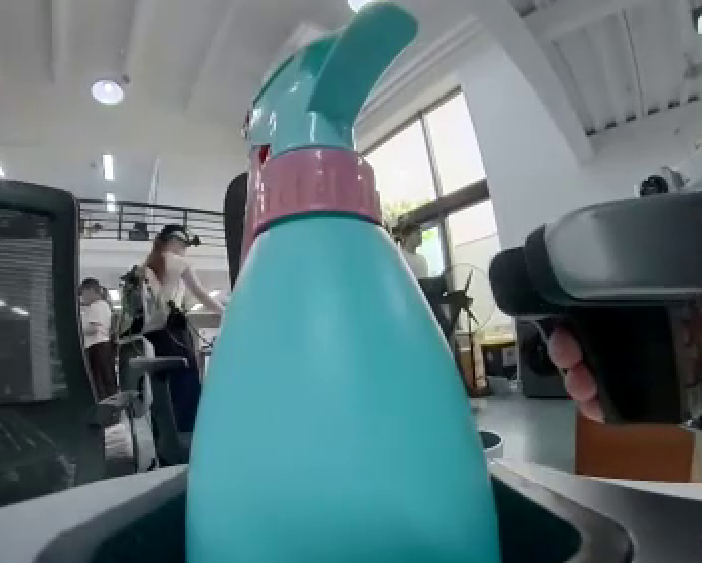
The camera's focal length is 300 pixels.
[request] How far does point x=220, y=529 lie from the point of view of this shot?
[reply] Around 0.2 feet
[request] Find the difference in distance from the camera, point x=509, y=107 versus point x=274, y=336.
[reply] Around 11.2 feet
[request] Need depth of point x=139, y=250 from the camera.
[reply] Around 15.5 feet
[request] What's the camera's distance to point x=447, y=260?
[reply] Around 15.4 feet
[request] So how far away from us is point x=447, y=167 in this picture?
[reply] Around 15.3 feet
[request] I'd like the distance from the camera to point x=208, y=95.
[reply] Around 16.5 feet
